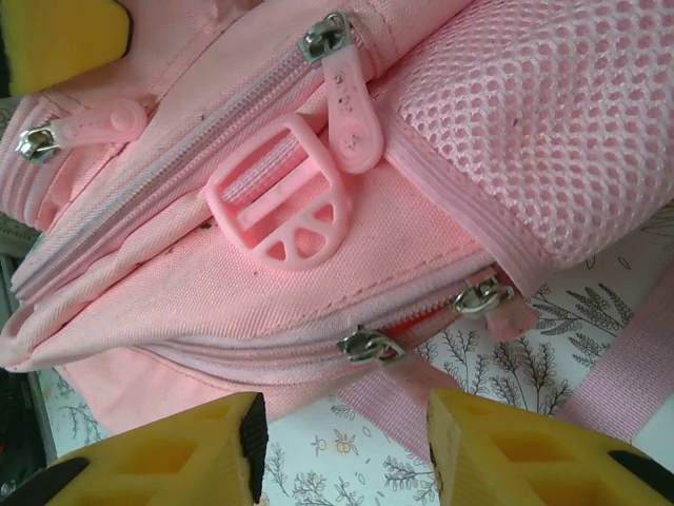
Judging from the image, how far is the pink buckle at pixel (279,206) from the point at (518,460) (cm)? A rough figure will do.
8 cm.
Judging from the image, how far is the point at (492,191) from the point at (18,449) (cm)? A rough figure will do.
51 cm.
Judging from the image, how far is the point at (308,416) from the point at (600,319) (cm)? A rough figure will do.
17 cm.
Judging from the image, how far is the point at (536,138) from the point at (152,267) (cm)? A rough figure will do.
11 cm.
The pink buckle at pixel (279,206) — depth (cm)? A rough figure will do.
11 cm.
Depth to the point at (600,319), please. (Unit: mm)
184 mm.
